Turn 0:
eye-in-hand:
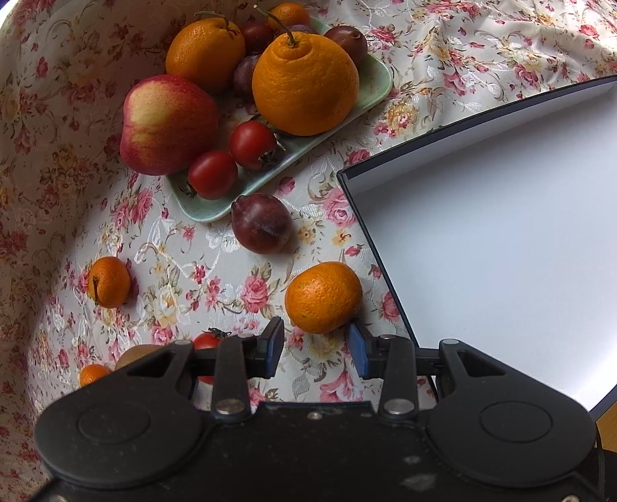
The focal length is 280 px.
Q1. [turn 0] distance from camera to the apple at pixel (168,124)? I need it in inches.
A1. approx. 6 in

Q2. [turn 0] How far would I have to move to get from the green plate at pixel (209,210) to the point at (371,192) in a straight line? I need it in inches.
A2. approx. 4 in

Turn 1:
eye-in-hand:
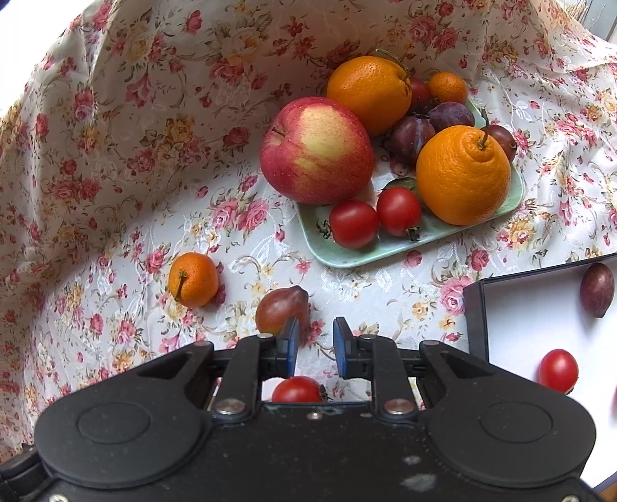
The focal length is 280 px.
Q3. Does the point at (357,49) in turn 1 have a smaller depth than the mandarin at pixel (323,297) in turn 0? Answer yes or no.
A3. no

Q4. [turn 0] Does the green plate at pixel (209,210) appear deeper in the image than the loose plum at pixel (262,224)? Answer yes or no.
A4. yes

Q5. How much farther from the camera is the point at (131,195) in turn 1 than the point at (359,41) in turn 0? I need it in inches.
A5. 4 in

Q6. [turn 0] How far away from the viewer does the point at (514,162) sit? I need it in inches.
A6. approx. 6 in

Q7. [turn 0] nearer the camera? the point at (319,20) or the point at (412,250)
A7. the point at (412,250)

